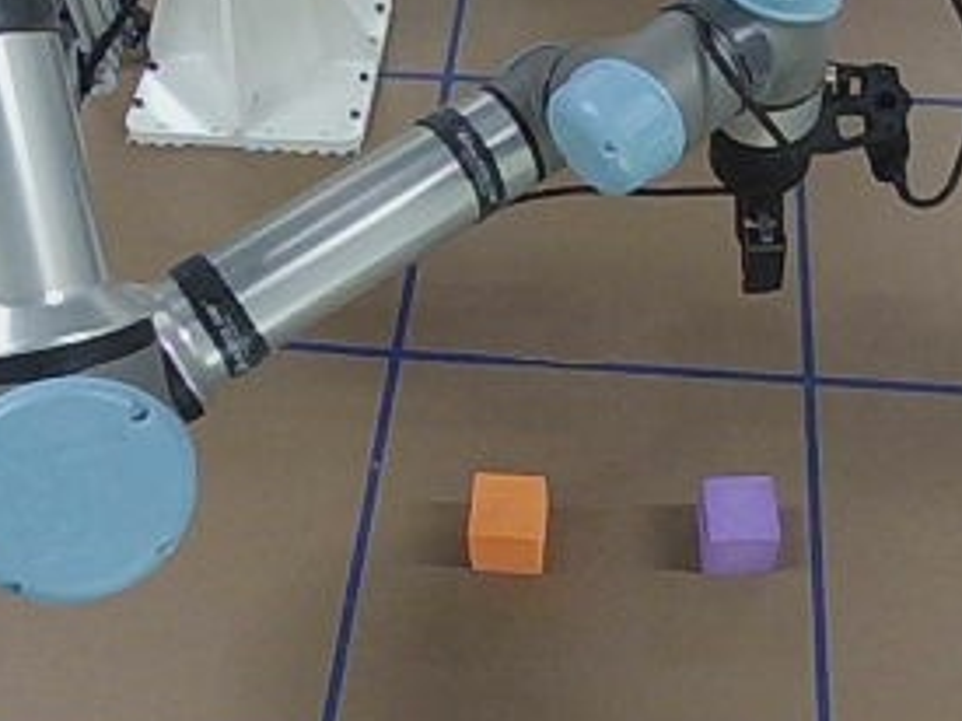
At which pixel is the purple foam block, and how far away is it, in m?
(739, 512), 1.082 m
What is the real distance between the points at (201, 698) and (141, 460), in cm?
48.9
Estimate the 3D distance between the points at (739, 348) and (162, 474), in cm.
73.4
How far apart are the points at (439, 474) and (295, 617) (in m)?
0.182
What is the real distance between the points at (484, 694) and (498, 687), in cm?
1.3
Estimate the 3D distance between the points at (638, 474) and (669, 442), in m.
0.045
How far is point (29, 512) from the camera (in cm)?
60.4
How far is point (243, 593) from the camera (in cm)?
110.1
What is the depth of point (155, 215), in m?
1.354
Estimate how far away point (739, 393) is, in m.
1.223
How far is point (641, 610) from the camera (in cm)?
109.5
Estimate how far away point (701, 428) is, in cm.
120.1
